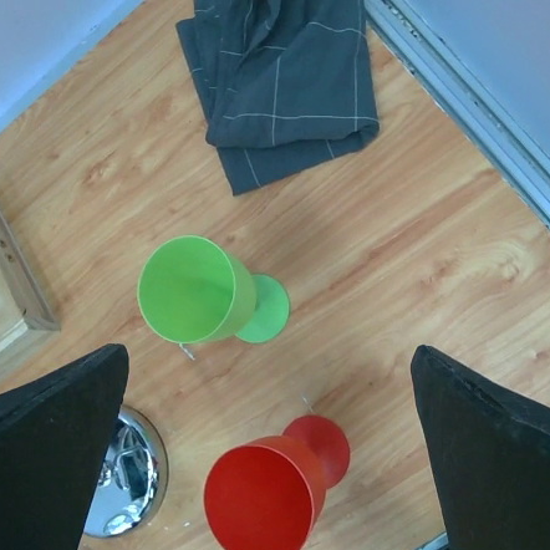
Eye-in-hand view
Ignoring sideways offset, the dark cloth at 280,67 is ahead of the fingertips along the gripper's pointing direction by 418 millimeters.
